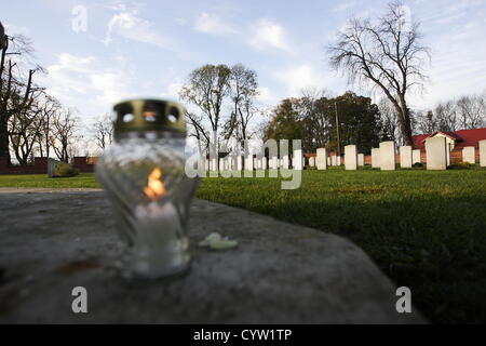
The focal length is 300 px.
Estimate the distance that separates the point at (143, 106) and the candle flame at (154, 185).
approximately 2.9 inches

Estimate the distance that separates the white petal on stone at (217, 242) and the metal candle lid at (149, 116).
approximately 6.3 inches

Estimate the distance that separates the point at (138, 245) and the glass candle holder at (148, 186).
approximately 2.2 inches

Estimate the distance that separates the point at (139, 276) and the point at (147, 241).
approximately 1.2 inches

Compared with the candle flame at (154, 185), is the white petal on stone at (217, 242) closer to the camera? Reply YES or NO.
NO

